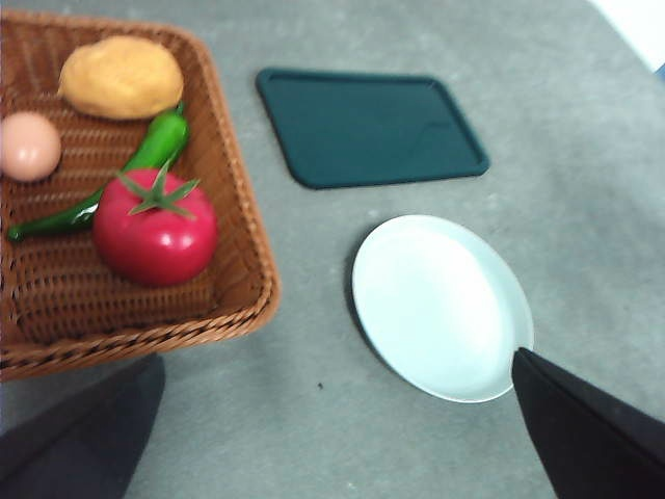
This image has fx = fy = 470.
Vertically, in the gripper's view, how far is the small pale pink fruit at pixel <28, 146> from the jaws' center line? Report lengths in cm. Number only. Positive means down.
-2.3
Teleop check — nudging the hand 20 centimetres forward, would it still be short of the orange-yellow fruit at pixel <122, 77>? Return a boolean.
True
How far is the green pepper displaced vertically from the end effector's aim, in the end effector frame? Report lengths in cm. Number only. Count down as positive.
-1.7
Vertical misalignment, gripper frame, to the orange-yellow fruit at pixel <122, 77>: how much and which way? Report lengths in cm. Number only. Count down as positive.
-6.8
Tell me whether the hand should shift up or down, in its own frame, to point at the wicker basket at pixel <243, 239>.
down
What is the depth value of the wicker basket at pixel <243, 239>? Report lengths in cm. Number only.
35.3
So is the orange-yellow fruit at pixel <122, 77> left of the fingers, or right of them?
left
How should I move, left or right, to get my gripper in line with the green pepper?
left
